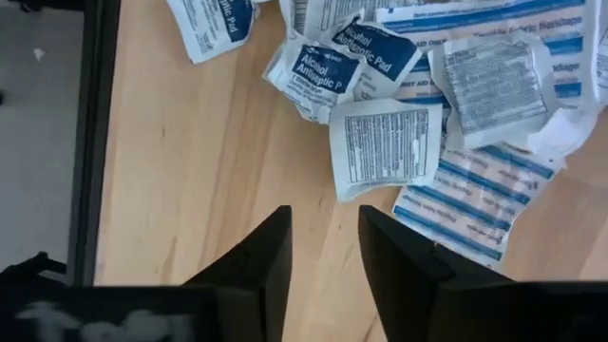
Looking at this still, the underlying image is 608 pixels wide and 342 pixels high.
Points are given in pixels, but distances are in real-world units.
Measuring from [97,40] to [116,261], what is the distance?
134 millimetres

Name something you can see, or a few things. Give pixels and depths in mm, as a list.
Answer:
- white packet (388, 142): 148 mm

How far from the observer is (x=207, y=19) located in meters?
0.16

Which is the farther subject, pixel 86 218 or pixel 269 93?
pixel 86 218

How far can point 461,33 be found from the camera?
13.2 cm

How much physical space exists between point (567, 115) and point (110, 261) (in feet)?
0.87

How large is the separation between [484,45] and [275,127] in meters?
0.10

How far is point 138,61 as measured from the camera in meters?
0.17

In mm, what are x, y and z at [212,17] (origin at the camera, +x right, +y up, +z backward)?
(-46, 77, -156)

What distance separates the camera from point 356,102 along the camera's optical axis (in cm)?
14.5

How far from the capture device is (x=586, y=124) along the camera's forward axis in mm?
141

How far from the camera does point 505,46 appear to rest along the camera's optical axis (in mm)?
131

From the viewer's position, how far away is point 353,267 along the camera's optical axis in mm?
178

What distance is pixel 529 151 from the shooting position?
146 mm

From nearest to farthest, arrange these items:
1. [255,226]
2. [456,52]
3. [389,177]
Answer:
1. [456,52]
2. [389,177]
3. [255,226]

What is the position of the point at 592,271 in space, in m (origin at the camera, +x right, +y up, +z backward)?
(0.153, -0.053, -0.162)

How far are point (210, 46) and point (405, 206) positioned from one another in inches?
5.18

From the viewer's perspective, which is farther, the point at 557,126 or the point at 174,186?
the point at 174,186
